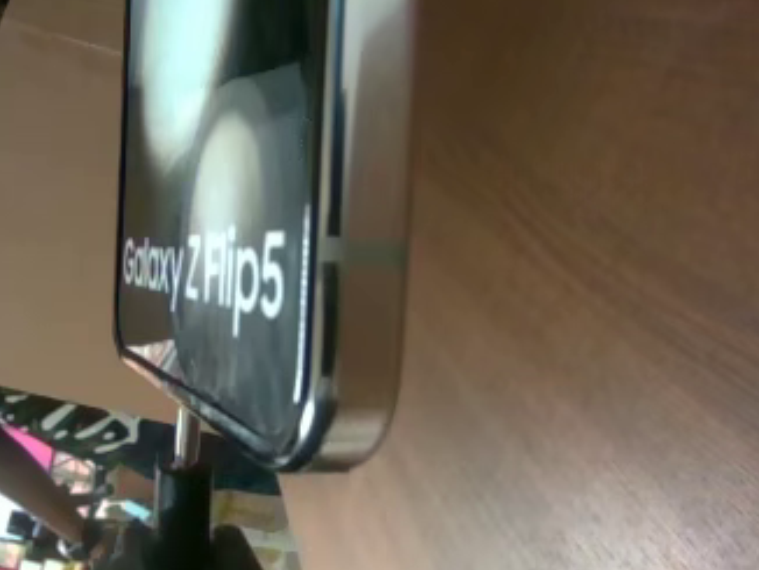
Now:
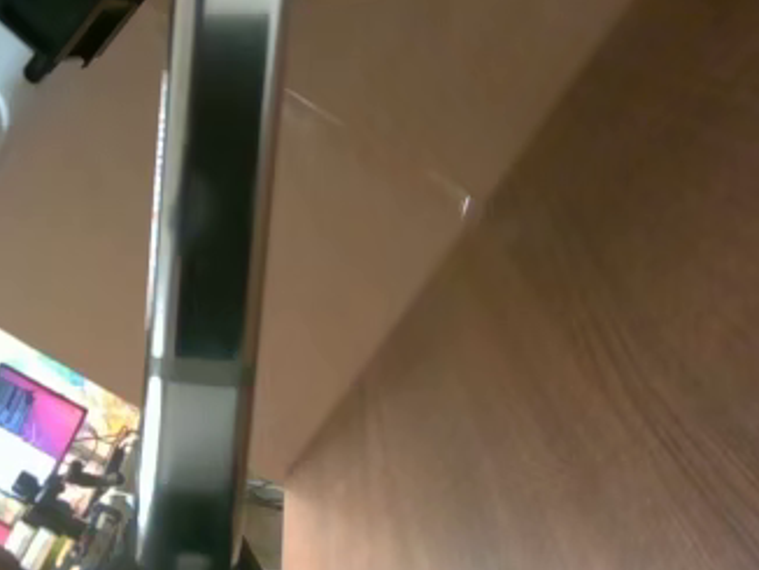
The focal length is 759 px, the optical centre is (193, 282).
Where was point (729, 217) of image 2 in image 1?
[591, 70]
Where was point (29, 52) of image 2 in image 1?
out of view
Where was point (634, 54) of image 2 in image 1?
out of view
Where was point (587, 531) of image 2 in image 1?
[548, 384]
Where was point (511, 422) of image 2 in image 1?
[455, 311]
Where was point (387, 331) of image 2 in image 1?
hidden
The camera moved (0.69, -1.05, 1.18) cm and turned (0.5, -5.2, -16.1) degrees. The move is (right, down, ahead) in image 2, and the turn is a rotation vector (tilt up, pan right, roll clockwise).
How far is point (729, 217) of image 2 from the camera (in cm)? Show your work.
Match in image 1: (591, 70)
Lens distortion: small
Without the rotation = (591, 70) rotated by (-0.5, 5.2, 16.1) degrees = (728, 200)
Parallax in y = 200 − 217 = -17 px
Pixels from centre = 200 − 282 = -82 px
Depth = (focal length × move down − pixels from centre × move ahead) ÷ parallax = (759 × (-1.05) − (-82) × 1.18) ÷ (-17) = (-796.95 − (-96.76)) ÷ (-17) = -700.19 ÷ (-17) = 41.2 cm
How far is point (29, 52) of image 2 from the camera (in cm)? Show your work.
Match in image 1: out of view, so can't triangulate
Depth ≈ 21.2 cm
